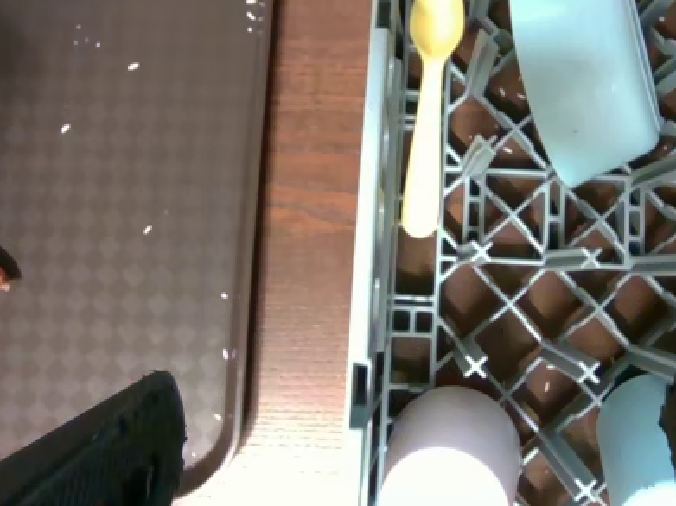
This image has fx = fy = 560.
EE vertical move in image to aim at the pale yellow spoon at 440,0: up
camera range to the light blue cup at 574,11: 25 cm
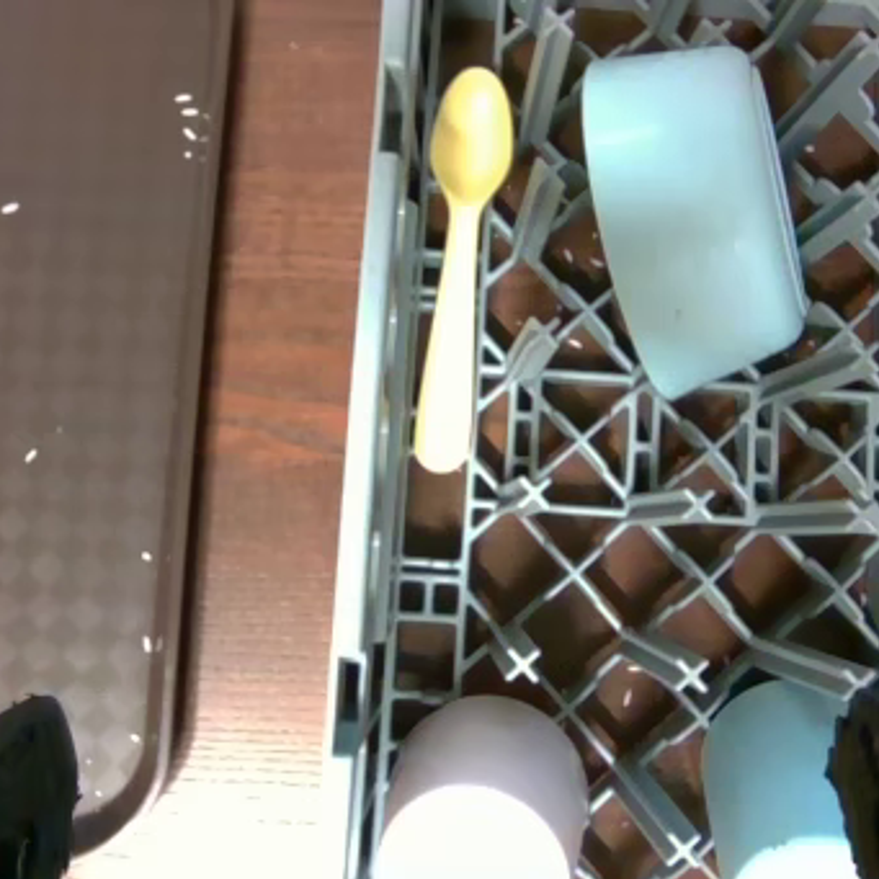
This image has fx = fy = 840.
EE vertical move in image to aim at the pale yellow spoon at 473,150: up
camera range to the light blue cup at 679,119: 25 cm
